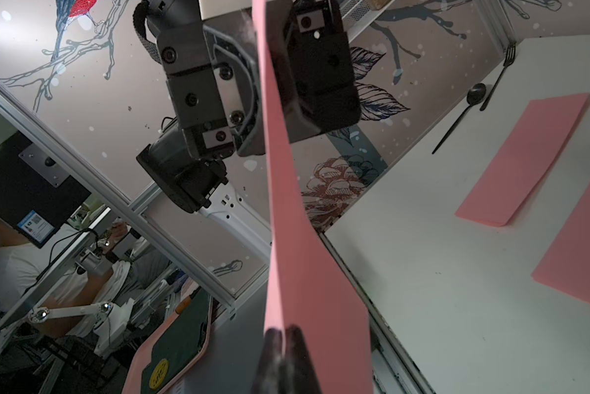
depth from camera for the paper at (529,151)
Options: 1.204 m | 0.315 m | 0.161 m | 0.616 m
0.616 m
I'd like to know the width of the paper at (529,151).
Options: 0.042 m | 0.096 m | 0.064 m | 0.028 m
0.096 m
